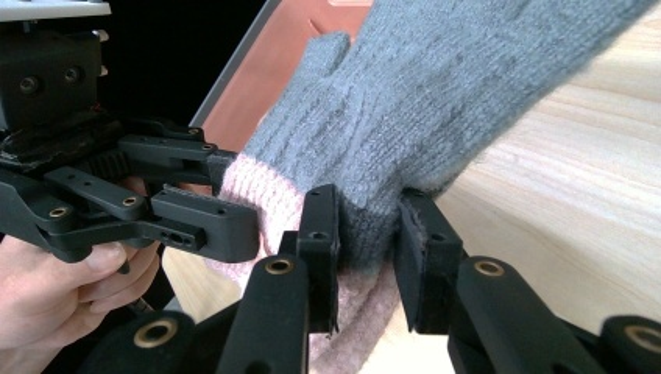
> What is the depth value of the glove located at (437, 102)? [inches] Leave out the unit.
4
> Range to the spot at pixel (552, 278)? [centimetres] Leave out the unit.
20
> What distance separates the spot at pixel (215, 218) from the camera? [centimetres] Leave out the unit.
12
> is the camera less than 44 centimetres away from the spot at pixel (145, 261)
Yes.
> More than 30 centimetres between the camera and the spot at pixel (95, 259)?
No.
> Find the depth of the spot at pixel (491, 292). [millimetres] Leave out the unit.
59
